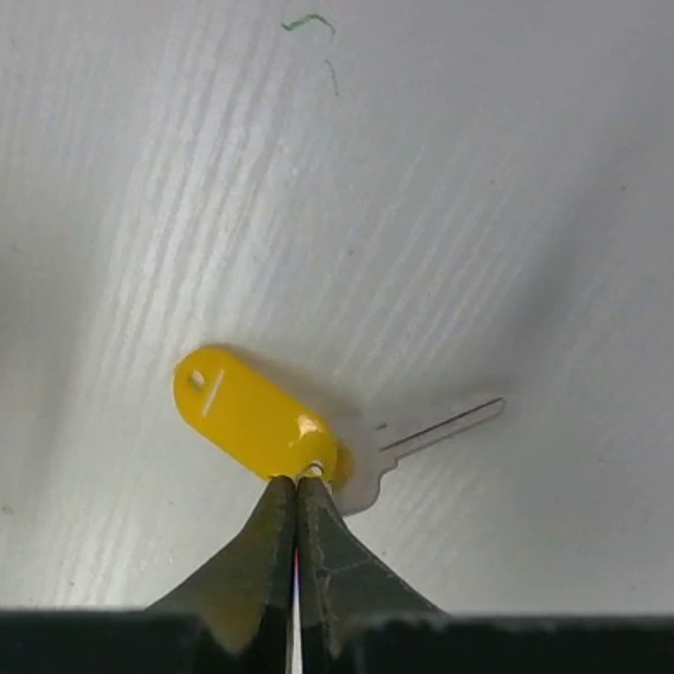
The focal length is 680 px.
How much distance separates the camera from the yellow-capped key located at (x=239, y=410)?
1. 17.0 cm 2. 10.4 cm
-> 1
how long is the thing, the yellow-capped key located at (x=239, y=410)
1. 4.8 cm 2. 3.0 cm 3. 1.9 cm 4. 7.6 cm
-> 1
